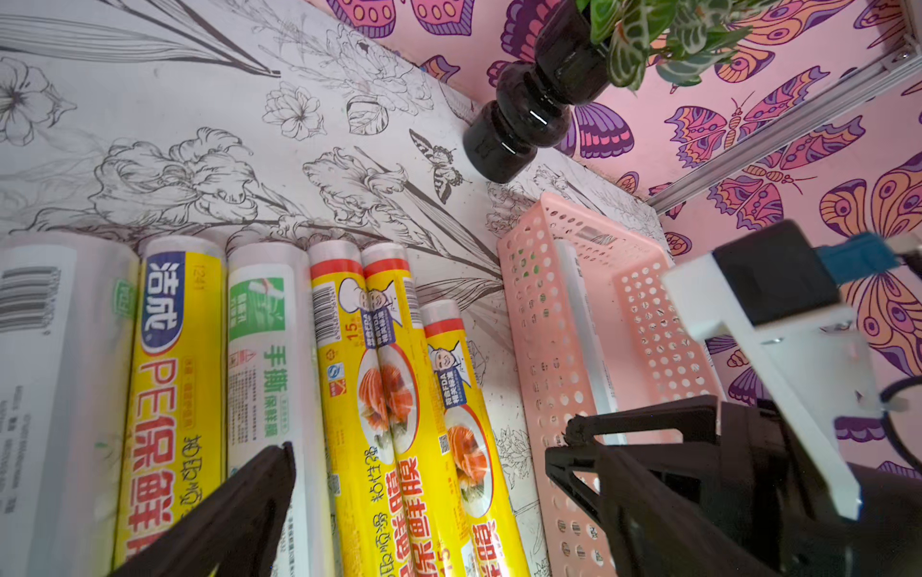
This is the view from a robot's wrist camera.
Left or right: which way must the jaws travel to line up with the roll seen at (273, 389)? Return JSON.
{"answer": "left"}
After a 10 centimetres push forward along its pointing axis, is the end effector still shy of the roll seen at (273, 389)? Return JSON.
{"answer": false}
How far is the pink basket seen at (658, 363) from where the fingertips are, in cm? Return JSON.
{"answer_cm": 42.9}
